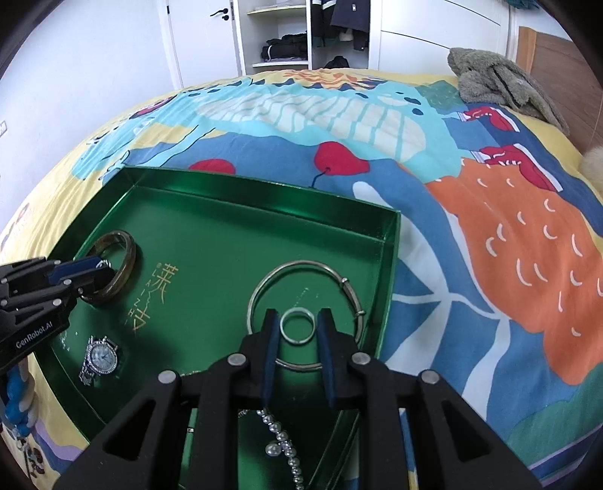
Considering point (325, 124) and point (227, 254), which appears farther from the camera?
point (325, 124)

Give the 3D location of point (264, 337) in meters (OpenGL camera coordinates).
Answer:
(-0.015, -0.036, -0.095)

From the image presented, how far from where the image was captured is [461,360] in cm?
9.1

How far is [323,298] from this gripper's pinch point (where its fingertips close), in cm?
2.0

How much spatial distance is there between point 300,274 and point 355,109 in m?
0.31

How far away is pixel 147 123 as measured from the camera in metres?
0.41

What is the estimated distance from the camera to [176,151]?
267 mm

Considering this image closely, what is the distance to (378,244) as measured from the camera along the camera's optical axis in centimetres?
16.1

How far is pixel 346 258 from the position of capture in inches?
6.17

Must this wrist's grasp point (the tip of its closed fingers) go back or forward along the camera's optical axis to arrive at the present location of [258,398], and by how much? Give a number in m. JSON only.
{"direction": "back", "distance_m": 0.064}

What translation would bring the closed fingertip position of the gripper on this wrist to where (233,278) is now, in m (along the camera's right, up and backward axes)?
(-0.046, 0.020, -0.024)

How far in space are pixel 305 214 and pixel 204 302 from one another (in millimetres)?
97

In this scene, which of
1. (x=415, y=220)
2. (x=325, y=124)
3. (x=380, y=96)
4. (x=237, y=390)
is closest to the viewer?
(x=237, y=390)

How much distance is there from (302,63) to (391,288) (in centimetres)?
141.5

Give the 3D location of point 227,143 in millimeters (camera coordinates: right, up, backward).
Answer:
(-89, 139, -257)

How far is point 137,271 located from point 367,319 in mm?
179

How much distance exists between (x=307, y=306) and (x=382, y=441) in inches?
3.89

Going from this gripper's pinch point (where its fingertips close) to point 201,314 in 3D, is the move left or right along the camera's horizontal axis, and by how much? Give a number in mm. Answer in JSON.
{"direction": "left", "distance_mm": 64}

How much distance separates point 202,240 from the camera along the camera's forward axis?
173mm

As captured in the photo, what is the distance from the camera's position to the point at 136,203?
0.687 feet

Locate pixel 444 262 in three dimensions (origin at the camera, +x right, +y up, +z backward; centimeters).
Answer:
(8.8, -0.5, -12.0)

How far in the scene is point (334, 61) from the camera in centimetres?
103.4

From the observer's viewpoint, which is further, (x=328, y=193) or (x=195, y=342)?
(x=328, y=193)

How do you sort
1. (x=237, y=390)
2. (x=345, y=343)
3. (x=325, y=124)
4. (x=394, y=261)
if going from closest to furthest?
1. (x=237, y=390)
2. (x=345, y=343)
3. (x=394, y=261)
4. (x=325, y=124)

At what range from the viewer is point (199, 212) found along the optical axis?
0.628 feet

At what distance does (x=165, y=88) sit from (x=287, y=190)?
8.161ft

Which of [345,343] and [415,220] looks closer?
[345,343]
